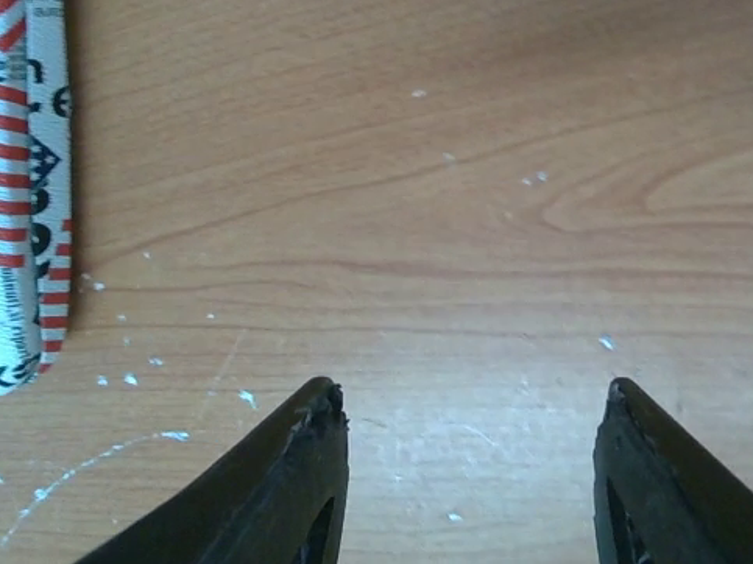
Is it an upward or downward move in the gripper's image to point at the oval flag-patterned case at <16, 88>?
up
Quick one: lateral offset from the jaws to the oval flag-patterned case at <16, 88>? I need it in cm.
left by 13cm
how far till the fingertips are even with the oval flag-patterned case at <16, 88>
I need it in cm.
9cm
